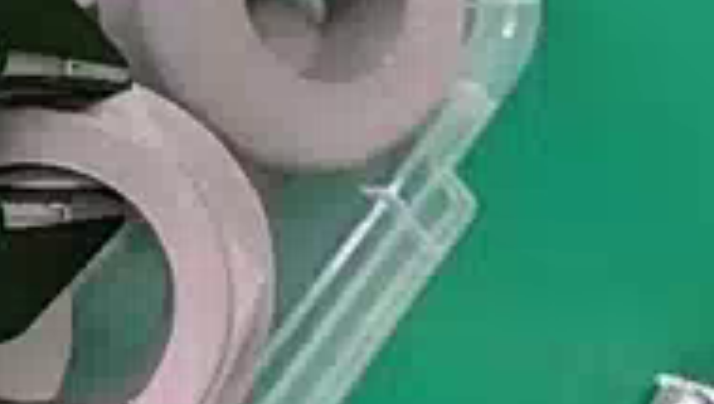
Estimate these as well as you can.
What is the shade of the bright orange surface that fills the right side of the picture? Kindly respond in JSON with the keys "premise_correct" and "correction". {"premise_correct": false, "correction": "The surface on the right side is green, not bright orange."}
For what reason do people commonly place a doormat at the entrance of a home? People commonly place a doormat at the entrance so that dirt and moisture may be wiped from shoes before entering.
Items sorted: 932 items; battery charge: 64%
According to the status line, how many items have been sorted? The status line reports that 932 items have been sorted.
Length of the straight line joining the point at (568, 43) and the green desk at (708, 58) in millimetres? about 126 millimeters
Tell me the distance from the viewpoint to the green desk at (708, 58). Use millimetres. about 514 millimeters
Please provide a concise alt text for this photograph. Pale ring-shaped objects lie beside a clear plastic edge on a green surface, with dark gripper parts at the left.
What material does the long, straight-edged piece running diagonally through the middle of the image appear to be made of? It appears to be made of clear, transparent plastic.
